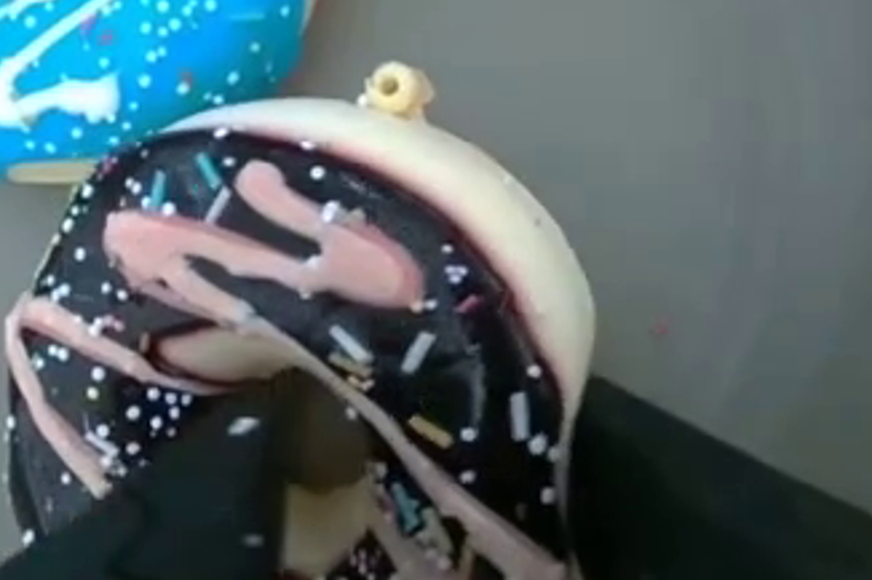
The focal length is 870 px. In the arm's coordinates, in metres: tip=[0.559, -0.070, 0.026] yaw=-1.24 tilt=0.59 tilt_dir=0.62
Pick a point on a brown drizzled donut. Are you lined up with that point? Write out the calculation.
Brown drizzled donut: at (271, 292)
Spot straight below the gripper: (413, 397)
Offset right in the image ≈ -0.011 m
Offset up in the image ≈ 0.010 m
Image right, in the arm's axes = (cos(yaw), sin(yaw)) = (cos(-1.24), sin(-1.24)) = (0.325, -0.946)
Image up, in the arm's axes = (-sin(yaw), cos(yaw)) = (0.946, 0.325)
Move = offset right * image right + offset up * image up = -0.011 * (0.325, -0.946) + 0.010 * (0.946, 0.325) = (0.006, 0.014) m
Goal = tip + move = (0.559, -0.070) + (0.006, 0.014) = (0.565, -0.056) m
Distance to move = sqrt(0.006^2 + 0.014^2) = 0.015 m
Lined up (within 0.02 m)? 0.015 < 0.02, so yes
